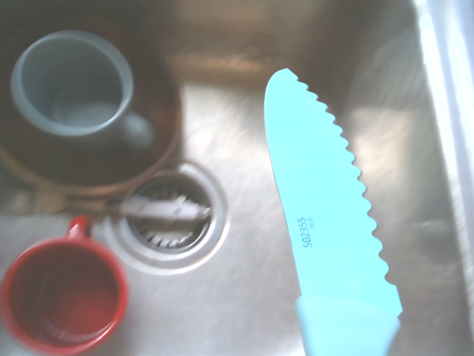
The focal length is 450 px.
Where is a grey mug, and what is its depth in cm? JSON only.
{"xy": [71, 87], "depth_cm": 41.6}
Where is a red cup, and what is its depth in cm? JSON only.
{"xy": [64, 291], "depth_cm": 38.2}
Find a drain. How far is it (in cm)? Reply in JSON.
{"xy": [158, 248], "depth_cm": 41.8}
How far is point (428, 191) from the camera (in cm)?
29.3
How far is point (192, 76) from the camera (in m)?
0.451
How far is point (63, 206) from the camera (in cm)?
40.7
